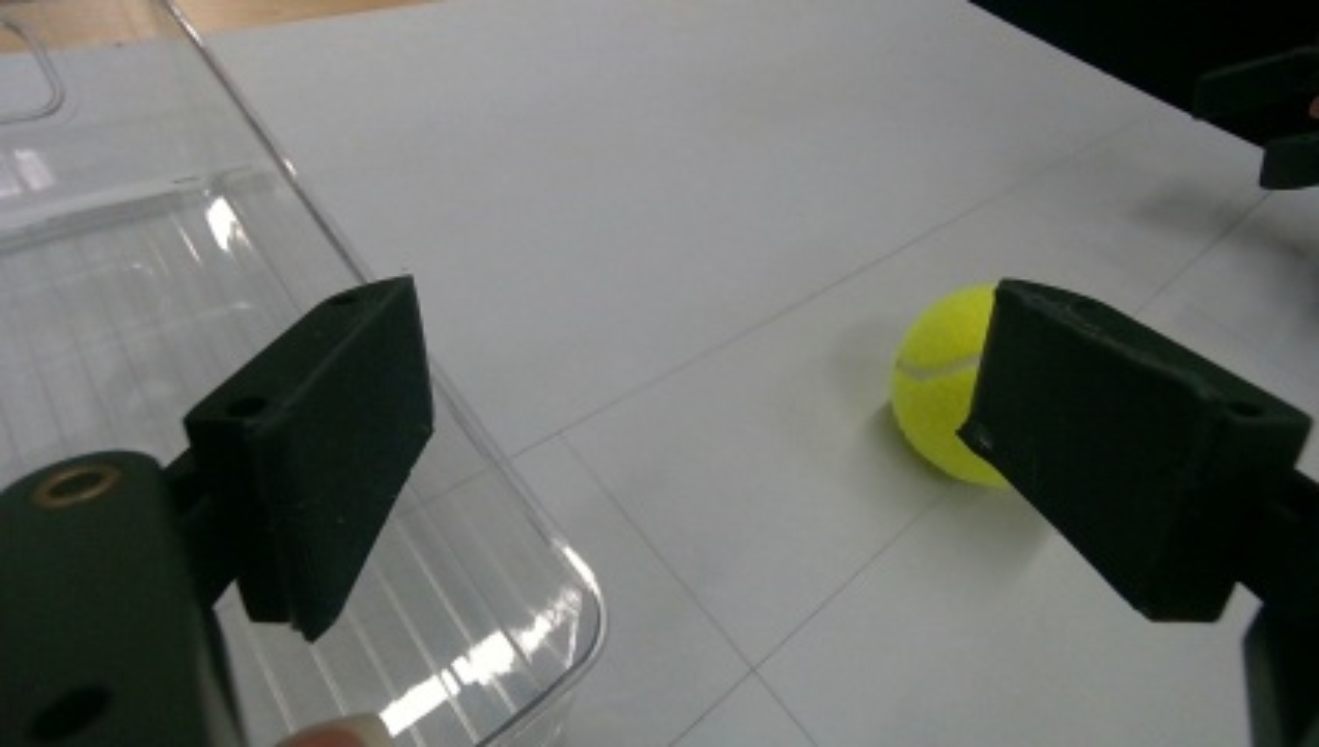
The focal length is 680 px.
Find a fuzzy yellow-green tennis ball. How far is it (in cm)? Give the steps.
Location: (937, 365)
Edges: (939, 299), (951, 476)
Size in the image = √((951 - 939)² + (476 - 299)²) = 177 px
Physical size ≈ 5.7 cm
Depth = focal length × physical size / size in the image = 680 × 5.7 / 177 = 21.9 cm
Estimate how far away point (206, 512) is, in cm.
6.6
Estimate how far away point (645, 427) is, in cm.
22.6
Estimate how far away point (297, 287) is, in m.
0.240
